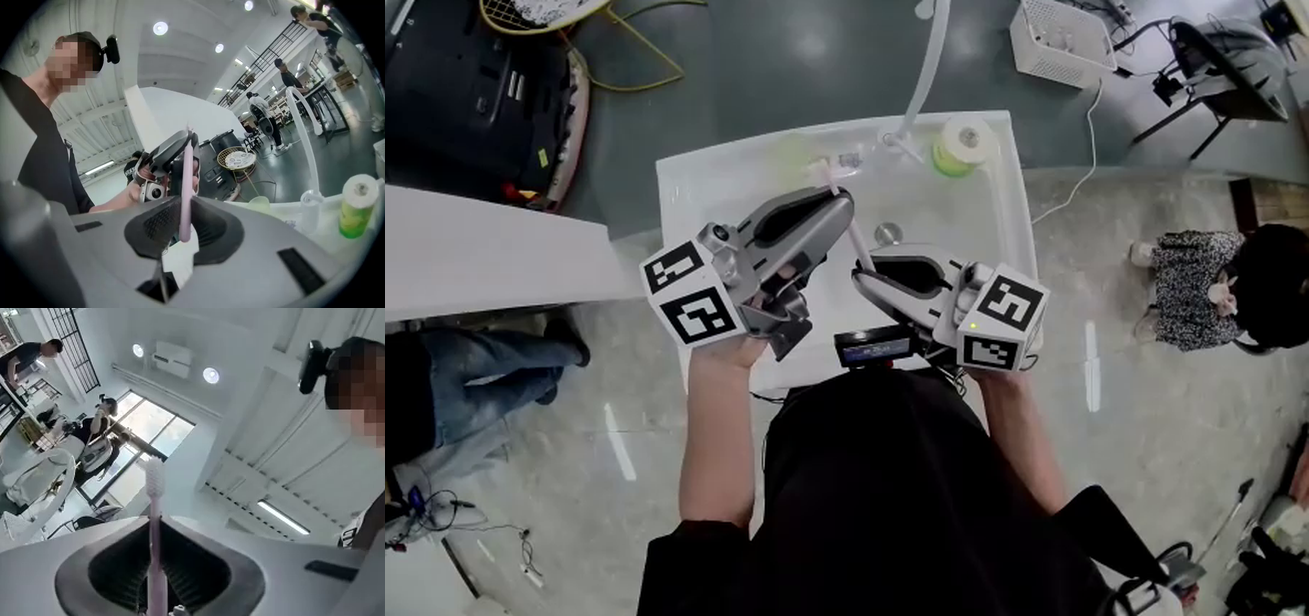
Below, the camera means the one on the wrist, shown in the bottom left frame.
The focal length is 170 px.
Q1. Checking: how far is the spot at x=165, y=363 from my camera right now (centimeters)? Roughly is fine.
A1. 518 centimeters

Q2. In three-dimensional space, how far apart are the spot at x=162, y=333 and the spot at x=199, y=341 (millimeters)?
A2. 1484 millimeters

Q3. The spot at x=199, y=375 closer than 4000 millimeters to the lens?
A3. Nope

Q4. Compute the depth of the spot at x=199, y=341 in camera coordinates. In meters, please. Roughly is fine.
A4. 4.51 meters

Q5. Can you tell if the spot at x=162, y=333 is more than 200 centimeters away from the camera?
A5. Yep

